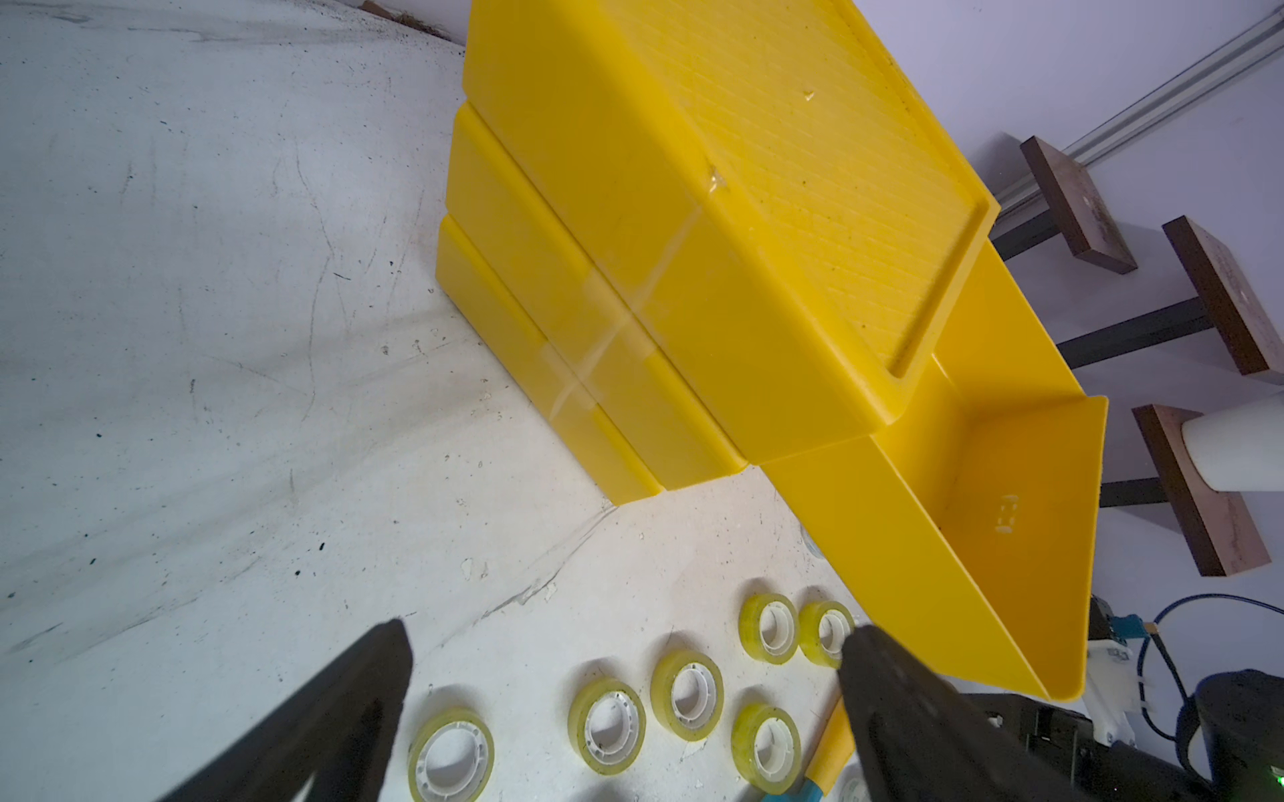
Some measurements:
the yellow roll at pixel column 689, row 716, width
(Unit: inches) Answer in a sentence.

The yellow roll at pixel column 689, row 716 is approximately 2.1 in in width.

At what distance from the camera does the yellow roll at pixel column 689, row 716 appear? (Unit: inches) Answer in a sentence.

From the viewpoint of this photo, the yellow roll at pixel column 689, row 716 is 12.0 in away.

